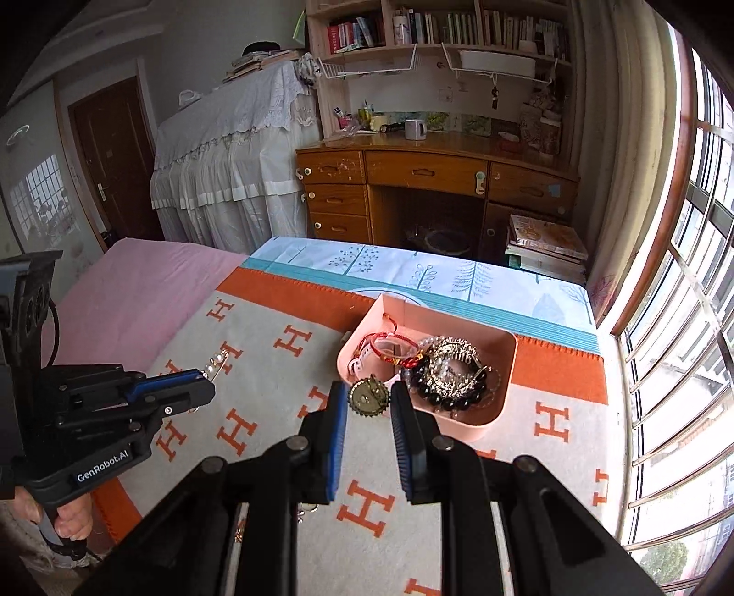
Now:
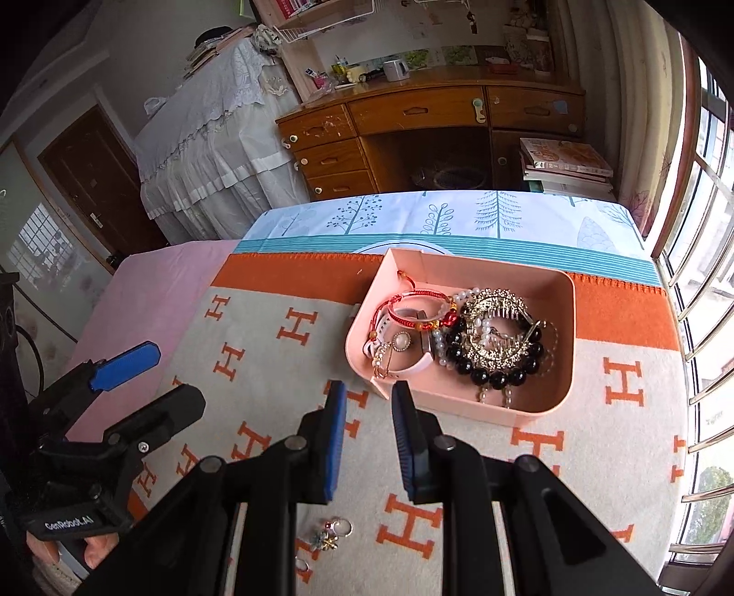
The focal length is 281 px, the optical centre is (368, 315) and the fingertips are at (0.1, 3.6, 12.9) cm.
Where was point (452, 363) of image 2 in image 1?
[415, 387]
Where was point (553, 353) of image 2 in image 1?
[494, 392]
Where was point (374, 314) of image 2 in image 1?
[360, 342]
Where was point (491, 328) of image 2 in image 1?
[448, 367]
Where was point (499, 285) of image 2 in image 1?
[460, 336]
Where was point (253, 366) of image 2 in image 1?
[249, 366]
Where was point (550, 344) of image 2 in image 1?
[493, 385]
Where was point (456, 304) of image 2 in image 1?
[423, 348]
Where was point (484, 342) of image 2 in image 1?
[441, 376]
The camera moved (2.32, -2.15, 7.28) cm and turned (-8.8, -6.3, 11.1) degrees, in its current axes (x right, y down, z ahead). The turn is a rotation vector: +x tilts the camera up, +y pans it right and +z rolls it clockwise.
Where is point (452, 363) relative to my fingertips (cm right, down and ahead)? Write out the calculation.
Match in image 1: (415, 387)
Lens distortion: small
Without the rotation = (415, 387) rotated by (8.8, 6.3, -11.1) degrees = (455, 331)
Parallax in y = 331 − 363 = -32 px
Pixels from centre = 331 − 315 = 16 px
Depth = (focal length × move down − pixels from centre × move ahead) / parallax = (281 × (-2.15) − 16 × 7.28) / (-32) = (-604.15 − 116.48) / (-32) = -720.63 / (-32) = 22.5 cm
Right of the camera ≈ 7.0 cm
Down from the camera ≈ 4.0 cm
From the fingertips = (right, down, depth) − fingertips = (7.0, 4.0, 22.5) − (0.1, 3.6, 12.9) = (6.9, 0.4, 9.6) cm
Is that point where the fingertips would close? no
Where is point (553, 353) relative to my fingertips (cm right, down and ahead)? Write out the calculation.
Match in image 1: (494, 392)
Lens distortion: large, but it mostly cancels out here
Without the rotation = (494, 392) rotated by (8.8, 6.3, -11.1) degrees = (539, 321)
Parallax in y = 321 − 353 = -32 px
Pixels from centre = 321 − 315 = 6 px
Depth = (focal length × move down − pixels from centre × move ahead) / parallax = (281 × (-2.15) − 6 × 7.28) / (-32) = (-604.15 − 43.68) / (-32) = -647.83 / (-32) = 20.2 cm
Right of the camera ≈ 15.9 cm
Down from the camera ≈ 3.2 cm
From the fingertips = (right, down, depth) − fingertips = (15.9, 3.2, 20.2) − (0.1, 3.6, 12.9) = (15.8, -0.4, 7.3) cm
Is that point where the fingertips would close? no
